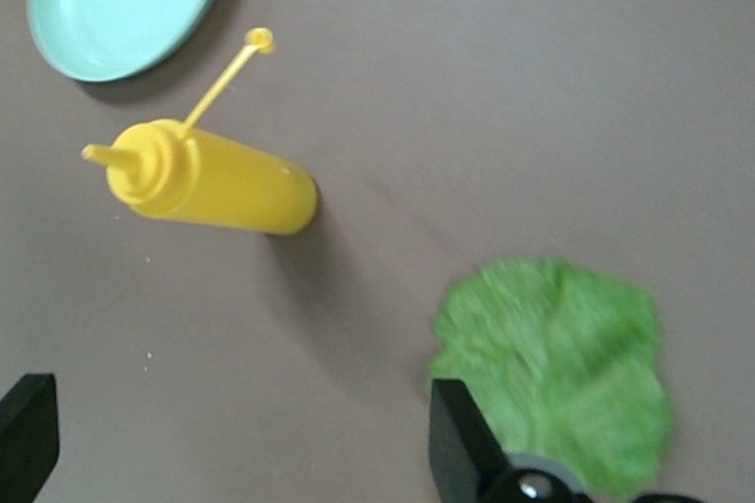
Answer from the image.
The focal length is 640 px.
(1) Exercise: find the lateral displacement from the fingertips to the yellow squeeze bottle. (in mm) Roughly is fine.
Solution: left 40 mm
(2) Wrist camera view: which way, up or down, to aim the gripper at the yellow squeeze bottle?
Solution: up
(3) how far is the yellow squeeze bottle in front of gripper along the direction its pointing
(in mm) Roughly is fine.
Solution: roughly 130 mm
